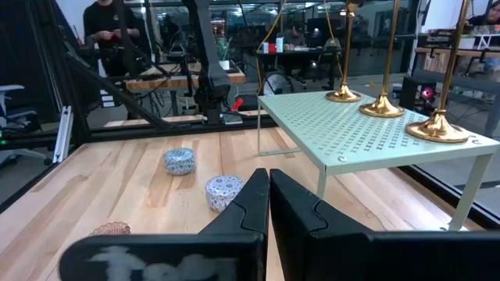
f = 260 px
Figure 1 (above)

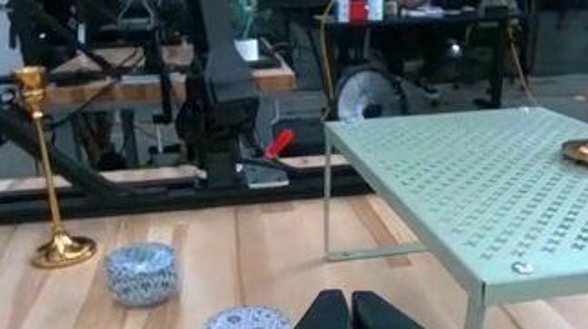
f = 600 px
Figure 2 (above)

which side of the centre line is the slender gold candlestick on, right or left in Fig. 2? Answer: left
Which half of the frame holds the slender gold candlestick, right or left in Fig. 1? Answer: right
